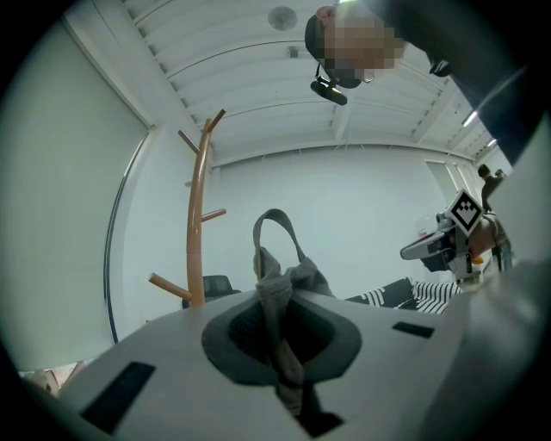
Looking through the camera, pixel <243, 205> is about 5.9 ft away.
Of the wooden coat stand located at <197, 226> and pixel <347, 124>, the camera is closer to the wooden coat stand located at <197, 226>.
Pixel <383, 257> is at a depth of 4.5 ft.
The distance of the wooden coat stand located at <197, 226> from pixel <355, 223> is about 5.8 ft.
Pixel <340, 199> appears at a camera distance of 5.5 ft.
